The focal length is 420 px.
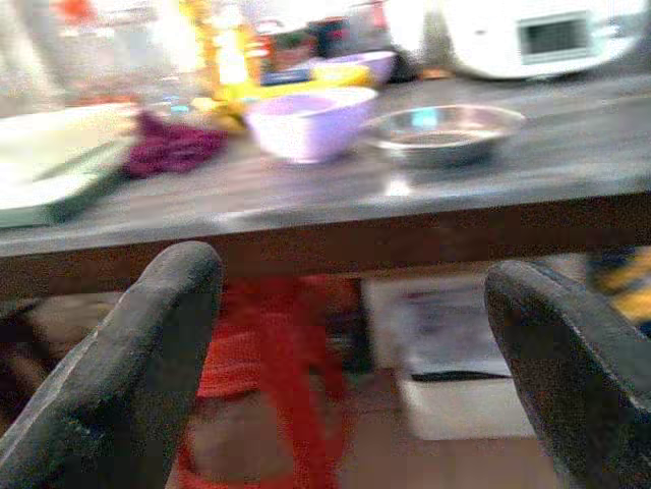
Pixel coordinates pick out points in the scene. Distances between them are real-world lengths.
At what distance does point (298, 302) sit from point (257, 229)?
38.5 centimetres

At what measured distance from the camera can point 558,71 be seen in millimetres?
655

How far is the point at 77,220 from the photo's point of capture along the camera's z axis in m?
0.437

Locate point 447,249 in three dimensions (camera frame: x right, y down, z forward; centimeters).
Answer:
(11.6, 0.5, 39.9)

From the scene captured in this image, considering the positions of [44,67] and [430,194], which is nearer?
[430,194]

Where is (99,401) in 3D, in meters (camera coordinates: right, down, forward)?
(-0.031, 0.021, 0.055)

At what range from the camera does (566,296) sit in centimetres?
7.6

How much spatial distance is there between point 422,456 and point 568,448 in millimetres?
937

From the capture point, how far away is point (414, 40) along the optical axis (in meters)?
0.817

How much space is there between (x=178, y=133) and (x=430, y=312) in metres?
0.623

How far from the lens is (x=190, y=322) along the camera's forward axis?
79mm

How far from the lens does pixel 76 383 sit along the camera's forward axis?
57 millimetres

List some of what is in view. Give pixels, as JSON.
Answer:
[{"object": "table", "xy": [406, 194]}]

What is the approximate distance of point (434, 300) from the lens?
36.47 inches

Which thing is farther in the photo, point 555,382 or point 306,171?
point 306,171

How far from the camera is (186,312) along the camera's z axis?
77 millimetres

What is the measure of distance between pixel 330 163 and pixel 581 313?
1.366 ft

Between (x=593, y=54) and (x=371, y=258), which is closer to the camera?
(x=371, y=258)
